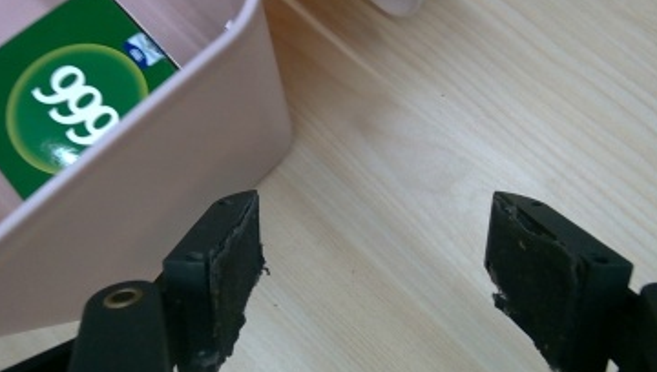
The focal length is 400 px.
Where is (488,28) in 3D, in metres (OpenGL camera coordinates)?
(0.099, 0.098, -0.245)

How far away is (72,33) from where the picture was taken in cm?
16.1

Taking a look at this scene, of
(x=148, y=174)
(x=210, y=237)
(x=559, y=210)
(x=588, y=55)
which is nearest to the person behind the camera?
(x=210, y=237)

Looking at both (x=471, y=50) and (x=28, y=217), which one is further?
(x=471, y=50)

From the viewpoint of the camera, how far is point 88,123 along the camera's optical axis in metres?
0.151

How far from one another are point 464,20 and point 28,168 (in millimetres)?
239

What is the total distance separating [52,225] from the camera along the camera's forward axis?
0.343ft

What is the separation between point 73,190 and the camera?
10.2 cm

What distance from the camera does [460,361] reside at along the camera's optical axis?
202 millimetres

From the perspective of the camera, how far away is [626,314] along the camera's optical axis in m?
0.066

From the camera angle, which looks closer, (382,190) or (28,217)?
(28,217)

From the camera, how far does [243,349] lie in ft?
0.676

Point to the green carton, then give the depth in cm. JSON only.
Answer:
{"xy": [53, 93], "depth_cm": 15.5}

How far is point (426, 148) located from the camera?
0.748 ft

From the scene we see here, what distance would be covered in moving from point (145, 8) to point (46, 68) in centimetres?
11.4

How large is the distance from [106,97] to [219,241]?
111 mm

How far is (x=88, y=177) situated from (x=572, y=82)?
0.834ft

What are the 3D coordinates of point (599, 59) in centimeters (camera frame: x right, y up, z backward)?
(16.6, 7.8, -23.8)

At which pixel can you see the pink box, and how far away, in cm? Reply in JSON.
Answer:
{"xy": [135, 203], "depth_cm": 13.1}
